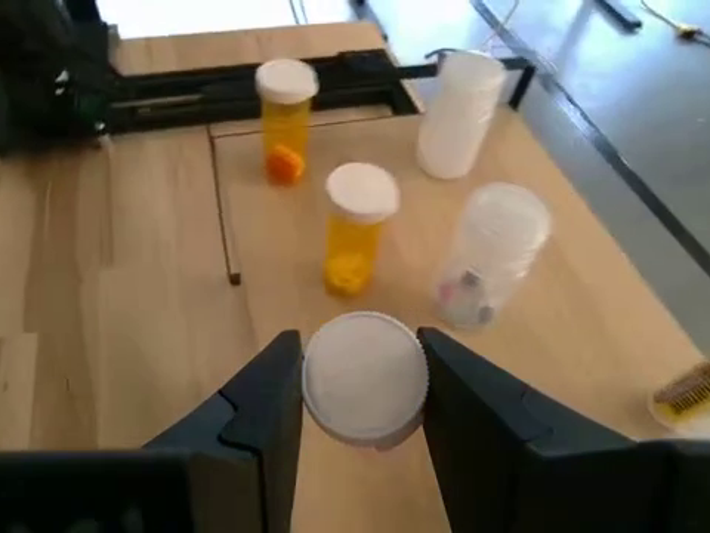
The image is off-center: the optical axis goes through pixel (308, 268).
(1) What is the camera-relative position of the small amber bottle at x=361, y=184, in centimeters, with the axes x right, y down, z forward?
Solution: [1.7, -3.1, 17.9]
